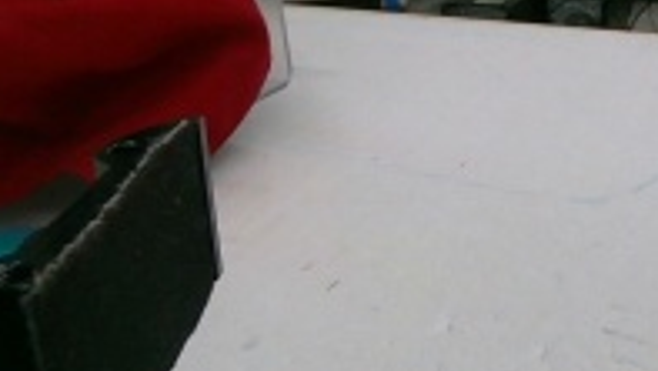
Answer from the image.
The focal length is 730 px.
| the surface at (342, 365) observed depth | 20.0 cm |
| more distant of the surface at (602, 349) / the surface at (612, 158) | The surface at (612, 158) |
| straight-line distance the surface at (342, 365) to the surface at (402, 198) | 9.0 cm |
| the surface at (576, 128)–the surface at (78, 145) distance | 19.9 cm |
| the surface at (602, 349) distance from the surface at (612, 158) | 11.4 cm |
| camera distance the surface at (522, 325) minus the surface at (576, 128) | -10.5 cm |
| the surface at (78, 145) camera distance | 27.5 cm |
